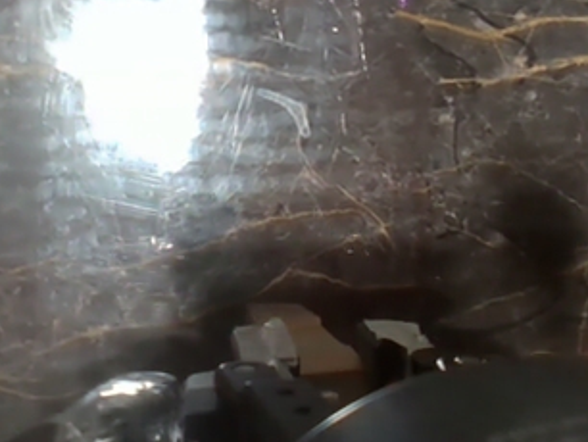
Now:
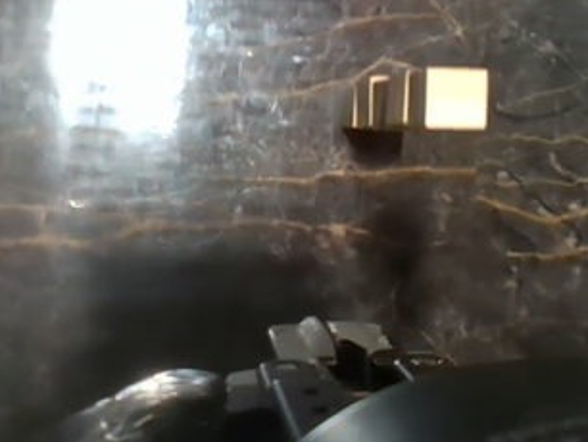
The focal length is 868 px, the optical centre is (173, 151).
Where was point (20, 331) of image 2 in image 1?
out of view
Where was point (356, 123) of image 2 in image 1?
hidden
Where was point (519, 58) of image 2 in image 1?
[466, 259]
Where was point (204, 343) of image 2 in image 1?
out of view
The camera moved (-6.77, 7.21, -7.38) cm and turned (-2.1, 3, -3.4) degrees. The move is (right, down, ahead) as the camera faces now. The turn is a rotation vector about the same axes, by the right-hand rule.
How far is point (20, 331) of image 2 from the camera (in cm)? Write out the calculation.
Match in image 1: out of view, so can't triangulate
Depth by eye: about 36.8 cm
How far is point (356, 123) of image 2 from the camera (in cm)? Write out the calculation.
Match in image 1: hidden, so can't triangulate
Depth by eye: about 36.2 cm
